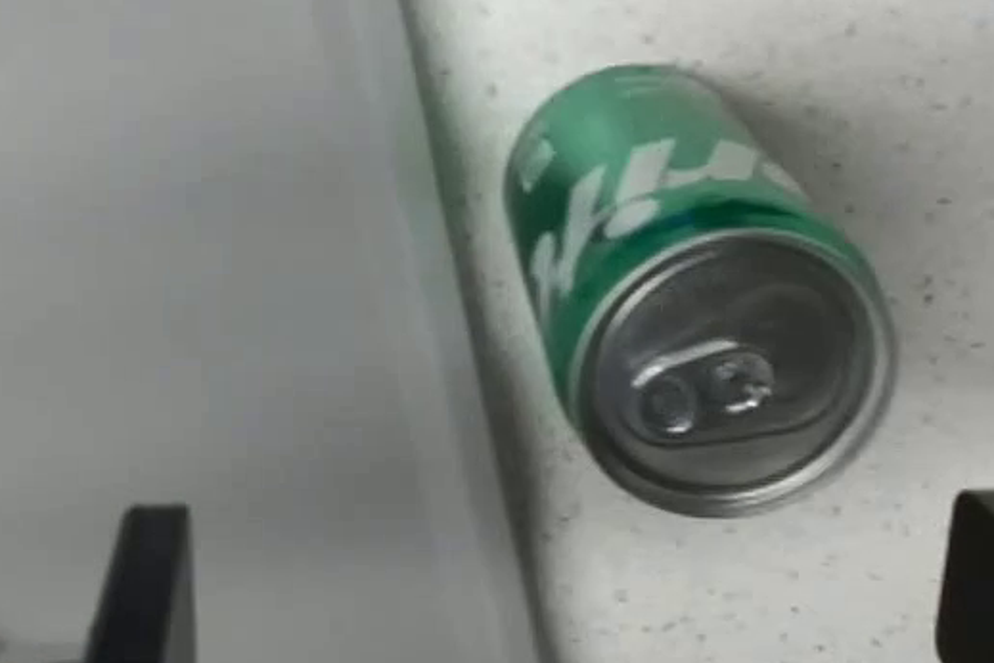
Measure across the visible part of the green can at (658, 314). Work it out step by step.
Physical size ≈ 5.2 cm
Edges: (560, 402), (800, 188)
Size in pixels = √((800 − 560)² + (402 − 188)²) = 322 px
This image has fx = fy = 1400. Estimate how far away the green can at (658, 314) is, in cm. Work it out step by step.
Depth = focal length × physical size ÷ size in pixels = 1400 × 5.2 ÷ 322 = 22.6 cm
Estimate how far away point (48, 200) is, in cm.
32.6
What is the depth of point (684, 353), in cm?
22.7
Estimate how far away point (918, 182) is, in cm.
31.8
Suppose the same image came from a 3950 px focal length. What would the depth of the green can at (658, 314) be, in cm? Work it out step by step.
Depth = focal length × physical size ÷ size in pixels = 3950 × 5.2 ÷ 322 = 63.8 cm
